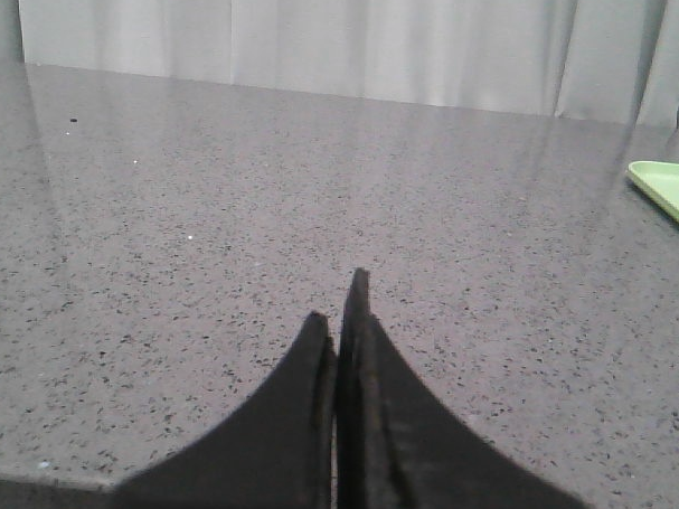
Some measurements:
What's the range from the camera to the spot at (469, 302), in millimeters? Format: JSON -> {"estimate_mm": 295}
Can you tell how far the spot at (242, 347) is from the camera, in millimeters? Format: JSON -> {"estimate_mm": 248}
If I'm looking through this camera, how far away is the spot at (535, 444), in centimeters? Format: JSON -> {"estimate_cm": 20.9}
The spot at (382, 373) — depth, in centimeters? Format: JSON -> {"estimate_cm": 9.2}
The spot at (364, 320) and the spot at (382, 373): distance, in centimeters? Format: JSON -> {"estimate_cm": 2.1}
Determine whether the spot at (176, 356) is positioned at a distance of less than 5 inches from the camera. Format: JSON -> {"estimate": false}
